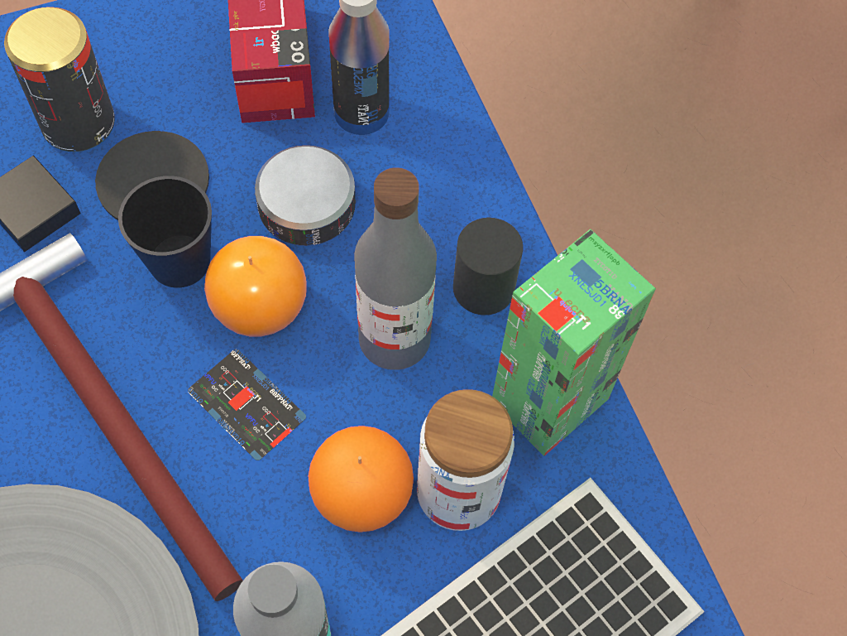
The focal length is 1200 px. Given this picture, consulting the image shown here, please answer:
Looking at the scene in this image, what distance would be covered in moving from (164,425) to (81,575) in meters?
0.132

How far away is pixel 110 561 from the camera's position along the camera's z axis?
2.952 ft

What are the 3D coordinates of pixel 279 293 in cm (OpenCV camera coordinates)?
(-11.3, -1.9, 94.2)

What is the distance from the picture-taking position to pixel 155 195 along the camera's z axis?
98.5 centimetres

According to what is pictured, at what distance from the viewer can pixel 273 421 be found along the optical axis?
963 mm

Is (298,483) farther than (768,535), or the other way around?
(768,535)

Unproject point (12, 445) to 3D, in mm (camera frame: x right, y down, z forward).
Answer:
(-324, 100, 949)

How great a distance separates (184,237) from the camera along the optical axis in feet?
3.385

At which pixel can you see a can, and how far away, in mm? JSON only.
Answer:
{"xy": [305, 195], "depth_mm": 1017}

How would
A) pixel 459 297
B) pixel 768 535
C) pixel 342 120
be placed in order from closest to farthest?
pixel 459 297, pixel 342 120, pixel 768 535

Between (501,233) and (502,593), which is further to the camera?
(501,233)

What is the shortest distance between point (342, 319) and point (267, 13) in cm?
27.9

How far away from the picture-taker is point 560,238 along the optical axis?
192.5 centimetres

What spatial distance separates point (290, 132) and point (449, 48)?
17.5 cm

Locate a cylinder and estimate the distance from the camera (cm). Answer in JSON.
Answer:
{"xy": [486, 265], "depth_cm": 94.9}

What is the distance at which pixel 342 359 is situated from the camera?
0.989 meters

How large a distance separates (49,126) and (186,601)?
0.432m

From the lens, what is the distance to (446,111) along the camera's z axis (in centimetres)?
110.2

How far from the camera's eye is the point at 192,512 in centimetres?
90.7
